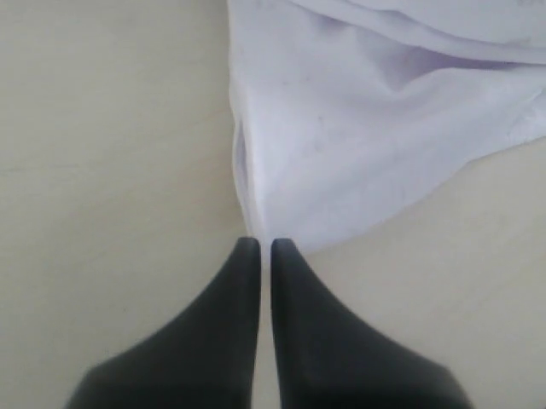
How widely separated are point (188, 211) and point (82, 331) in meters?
0.06

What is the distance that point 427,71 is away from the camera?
0.21m

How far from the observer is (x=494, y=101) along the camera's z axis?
0.694ft

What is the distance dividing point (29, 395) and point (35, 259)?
0.172 feet

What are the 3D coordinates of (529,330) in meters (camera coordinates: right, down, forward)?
(0.155, 0.087, 0.254)

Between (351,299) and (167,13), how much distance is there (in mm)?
163

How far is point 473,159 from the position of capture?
242mm

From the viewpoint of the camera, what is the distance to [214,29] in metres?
0.20

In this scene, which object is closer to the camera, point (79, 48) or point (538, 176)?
point (79, 48)

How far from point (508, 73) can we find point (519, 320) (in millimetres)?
144

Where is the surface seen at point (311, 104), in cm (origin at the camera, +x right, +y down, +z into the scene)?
(1.9, -3.7, 19.2)

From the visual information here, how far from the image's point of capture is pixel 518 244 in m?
0.25

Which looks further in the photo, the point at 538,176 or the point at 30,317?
the point at 538,176

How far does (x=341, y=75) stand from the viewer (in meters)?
0.19

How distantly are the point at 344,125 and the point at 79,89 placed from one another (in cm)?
11.5

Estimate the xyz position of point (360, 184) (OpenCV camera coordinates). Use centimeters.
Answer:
(4.2, -0.1, 19.7)

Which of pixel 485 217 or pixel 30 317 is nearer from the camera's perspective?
pixel 30 317

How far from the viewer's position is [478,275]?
24.1 cm

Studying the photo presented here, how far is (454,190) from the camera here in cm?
23.8

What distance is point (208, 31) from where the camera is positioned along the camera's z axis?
195 millimetres
